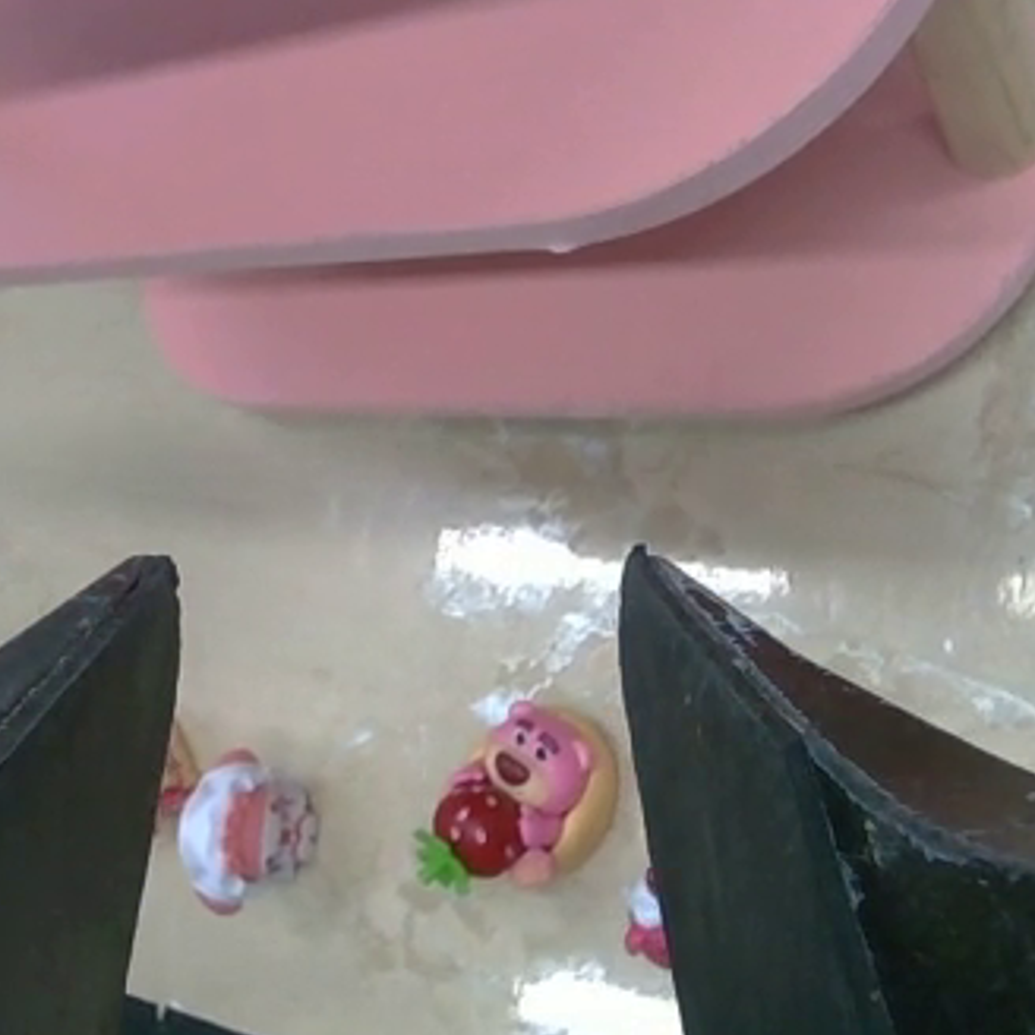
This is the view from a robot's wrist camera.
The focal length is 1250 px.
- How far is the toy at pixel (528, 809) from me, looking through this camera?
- Depth: 41.5 centimetres.
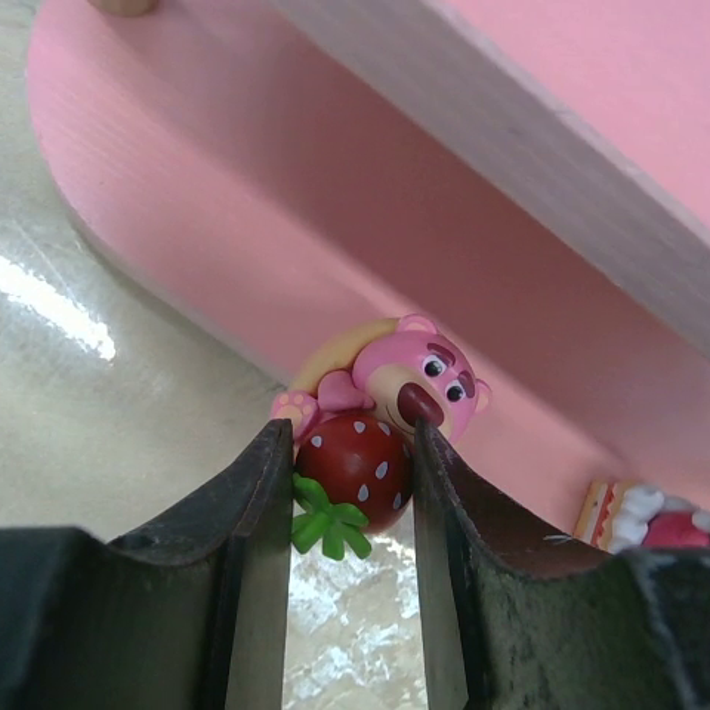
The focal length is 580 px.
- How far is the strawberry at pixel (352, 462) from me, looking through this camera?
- Depth: 13.2 centimetres.
